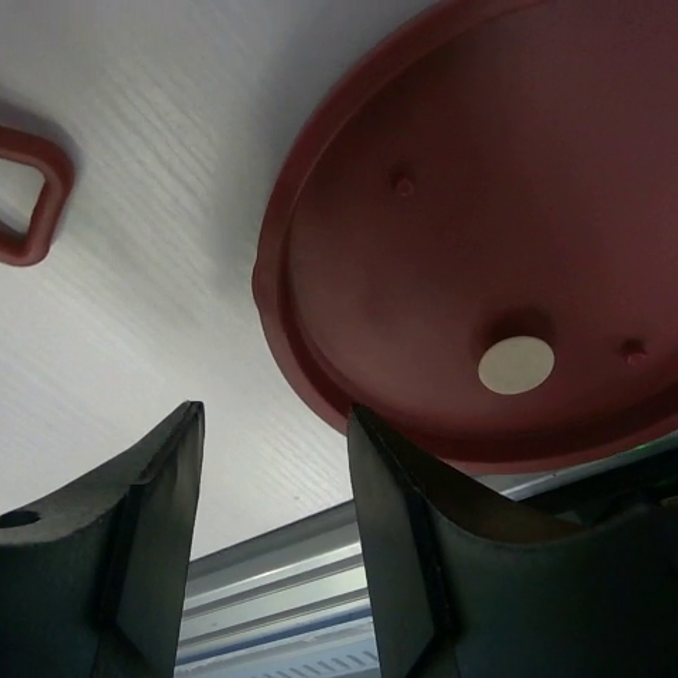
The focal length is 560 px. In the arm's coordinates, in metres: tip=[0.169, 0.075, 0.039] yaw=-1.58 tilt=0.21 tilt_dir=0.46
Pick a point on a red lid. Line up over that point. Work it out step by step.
Red lid: pixel (512, 175)
Going straight down, the gripper lands at: (282, 365)
Gap right in the picture ≈ 0.055 m
Gap up in the picture ≈ 0.058 m
Picture right, in the arm's axes = (cos(yaw), sin(yaw)) = (cos(-1.58), sin(-1.58)) = (-0.009, -1.000)
Picture up, in the arm's axes = (-sin(yaw), cos(yaw)) = (1.000, -0.009)
Move = gap right × picture right + gap up × picture up = 0.055 × (-0.009, -1.000) + 0.058 × (1.000, -0.009) = (0.058, -0.056) m
Goal = tip + move = (0.169, 0.075) + (0.058, -0.056) = (0.227, 0.019) m
Length of the move = √(0.058² + (-0.056)²) = 0.081 m
Already lined up (within 0.02 m)? 0.081 ≥ 0.02, so no
